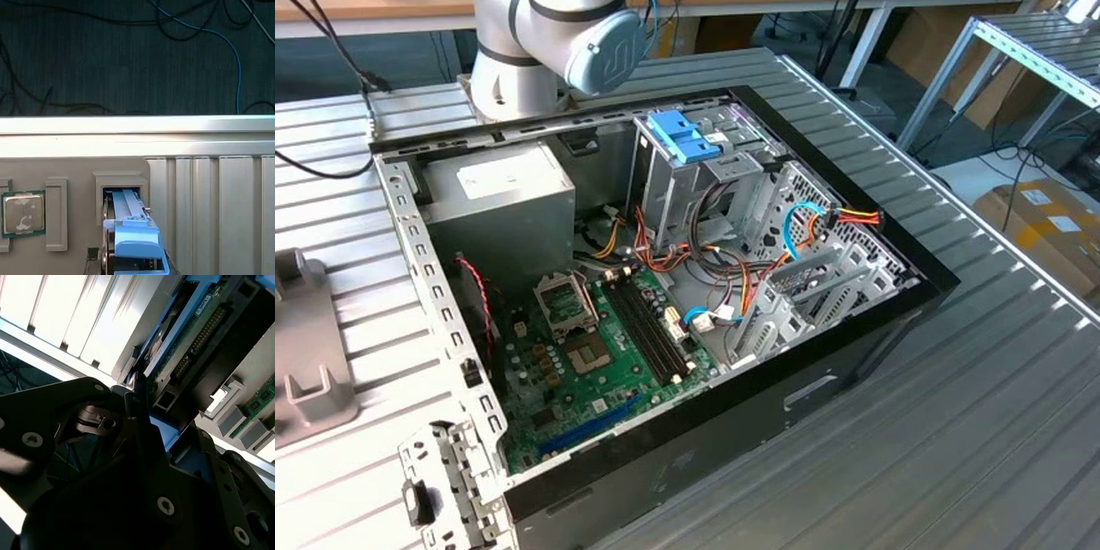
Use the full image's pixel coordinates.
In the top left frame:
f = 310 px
(1) Judging by the image, how wide do you think the CPU chip at (24,212) is, in m? A rough figure will do.
Solution: 0.03
